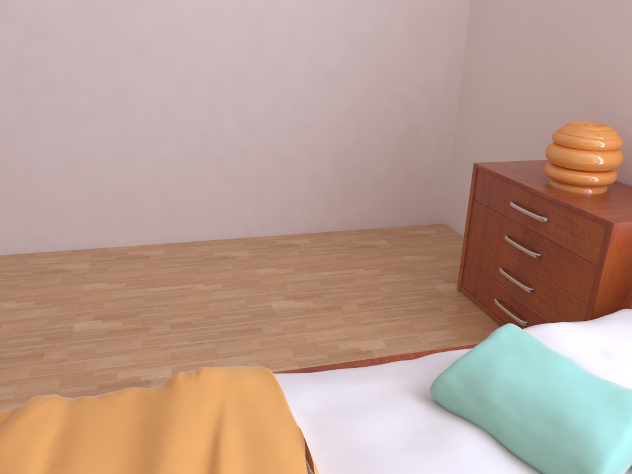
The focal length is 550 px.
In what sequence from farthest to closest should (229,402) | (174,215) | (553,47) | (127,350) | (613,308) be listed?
(174,215)
(553,47)
(127,350)
(613,308)
(229,402)

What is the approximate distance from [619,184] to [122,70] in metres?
2.30

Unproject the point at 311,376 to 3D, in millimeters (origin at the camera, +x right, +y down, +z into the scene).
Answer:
(-10, 363, 1429)

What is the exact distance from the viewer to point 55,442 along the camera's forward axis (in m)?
1.16

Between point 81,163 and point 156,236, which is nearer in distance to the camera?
point 81,163

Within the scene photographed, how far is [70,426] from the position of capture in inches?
47.4

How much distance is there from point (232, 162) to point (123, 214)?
2.13 ft

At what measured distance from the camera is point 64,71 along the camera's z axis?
8.65 feet

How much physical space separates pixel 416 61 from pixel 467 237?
1.17 metres

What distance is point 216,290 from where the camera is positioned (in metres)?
2.55

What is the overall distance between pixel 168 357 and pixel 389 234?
5.53 feet

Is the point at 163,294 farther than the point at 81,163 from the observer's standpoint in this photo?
No

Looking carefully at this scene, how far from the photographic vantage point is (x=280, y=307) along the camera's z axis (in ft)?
7.92

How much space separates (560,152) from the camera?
1.98 m

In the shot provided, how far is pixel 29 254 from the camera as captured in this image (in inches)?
113

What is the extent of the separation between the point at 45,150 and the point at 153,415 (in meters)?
1.99

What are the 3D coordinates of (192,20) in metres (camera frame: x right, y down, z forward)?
(-0.61, -1.07, 2.71)

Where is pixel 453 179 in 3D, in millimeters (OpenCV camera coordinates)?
(850, -354, 3389)

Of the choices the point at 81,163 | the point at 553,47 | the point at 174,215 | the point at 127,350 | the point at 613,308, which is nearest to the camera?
the point at 613,308

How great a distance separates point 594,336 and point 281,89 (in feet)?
6.70

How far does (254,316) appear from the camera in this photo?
2326mm

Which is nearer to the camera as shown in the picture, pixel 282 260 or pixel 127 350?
pixel 127 350

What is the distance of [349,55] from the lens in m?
2.98
